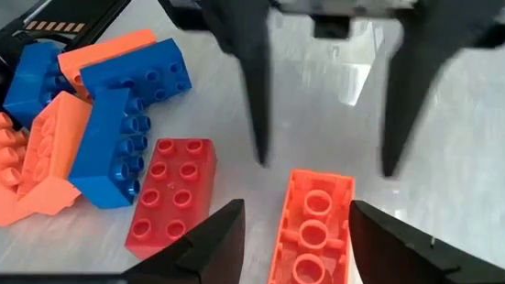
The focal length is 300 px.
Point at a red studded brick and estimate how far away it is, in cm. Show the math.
Pixel: (171, 196)
Edges: (141, 189), (209, 209)
Size in the image = sqrt((209 - 141)^2 + (209 - 189)^2) = 71 px
True size ≈ 3.6 cm
Distance = focal length * true size / size in the image = 300 * 3.6 / 71 = 15.2 cm
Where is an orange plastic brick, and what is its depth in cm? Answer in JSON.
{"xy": [311, 242], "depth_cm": 13.1}
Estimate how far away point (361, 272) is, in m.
0.10
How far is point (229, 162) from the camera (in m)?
0.18
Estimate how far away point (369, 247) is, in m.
0.09
